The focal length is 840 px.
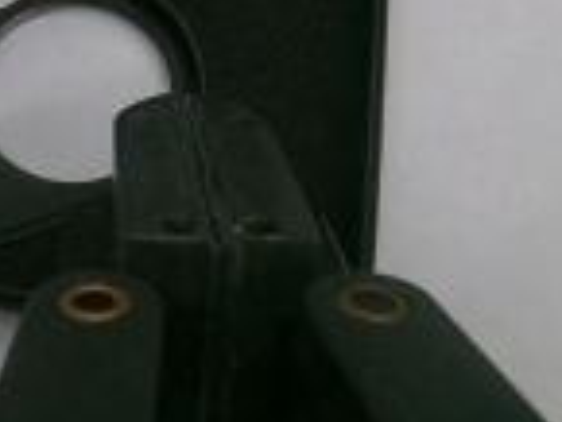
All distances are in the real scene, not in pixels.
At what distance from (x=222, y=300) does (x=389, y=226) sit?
0.054 metres

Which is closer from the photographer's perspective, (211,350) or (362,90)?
(211,350)

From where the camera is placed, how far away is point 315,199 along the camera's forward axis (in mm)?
112

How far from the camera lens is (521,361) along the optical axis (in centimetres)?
12.4

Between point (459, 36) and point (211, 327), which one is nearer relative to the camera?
point (211, 327)

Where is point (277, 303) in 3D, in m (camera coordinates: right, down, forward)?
(-0.001, 0.008, 0.076)

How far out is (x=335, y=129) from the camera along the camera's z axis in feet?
0.411

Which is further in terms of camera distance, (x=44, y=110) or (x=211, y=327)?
(x=44, y=110)

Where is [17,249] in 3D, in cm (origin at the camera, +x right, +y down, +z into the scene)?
(-3.3, 0.5, 10.1)

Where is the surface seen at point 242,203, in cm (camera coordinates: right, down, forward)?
(-0.4, -0.1, 7.9)

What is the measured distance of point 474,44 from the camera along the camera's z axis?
138 millimetres

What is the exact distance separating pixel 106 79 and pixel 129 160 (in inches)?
1.59

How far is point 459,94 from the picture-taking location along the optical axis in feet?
0.440

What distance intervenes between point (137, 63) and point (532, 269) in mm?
63

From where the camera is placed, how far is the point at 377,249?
120mm

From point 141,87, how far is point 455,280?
0.169 feet

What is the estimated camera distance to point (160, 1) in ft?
0.409

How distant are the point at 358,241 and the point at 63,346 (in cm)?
6.2

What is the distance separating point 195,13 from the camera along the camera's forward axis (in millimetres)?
127

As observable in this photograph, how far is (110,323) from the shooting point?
2.57 inches

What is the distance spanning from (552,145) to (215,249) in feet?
0.254
